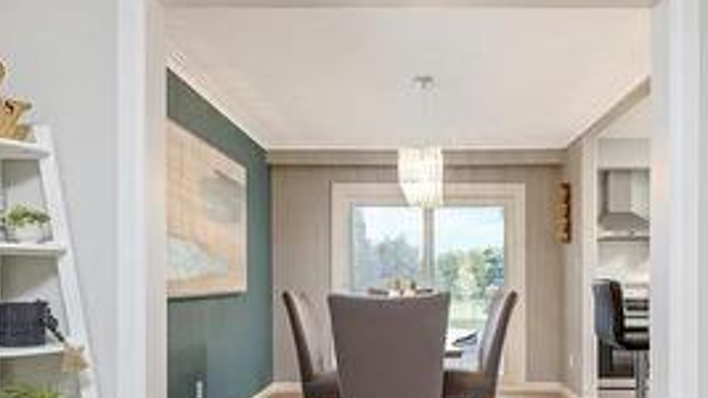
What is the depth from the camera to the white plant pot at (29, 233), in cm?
197.1
